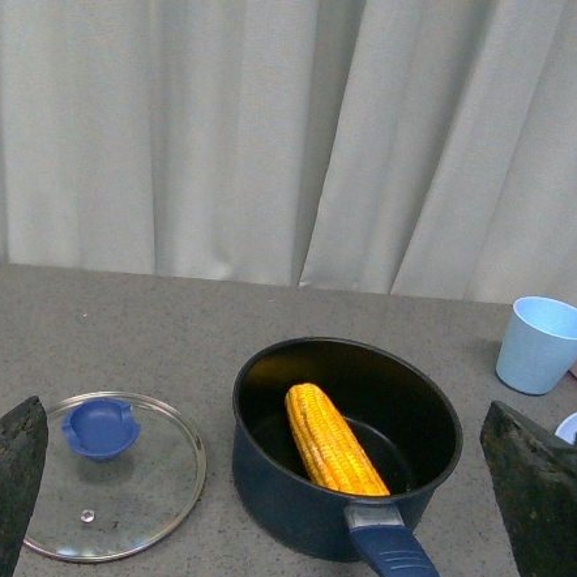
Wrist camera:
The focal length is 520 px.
- Test item: indicate whether the pot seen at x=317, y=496 is located left or right of the gripper.
A. right
B. left
- A. right
- Give the up/down error between the gripper's forward axis and the pot, measured in the wrist camera view.
A. 19.7 centimetres down
B. 19.7 centimetres up
- A. 19.7 centimetres down
- If we only count the gripper's forward direction, how far is the pot from the fingertips?
A. 21.8 centimetres
B. 15.4 centimetres
C. 7.7 centimetres
D. 10.9 centimetres
- B. 15.4 centimetres
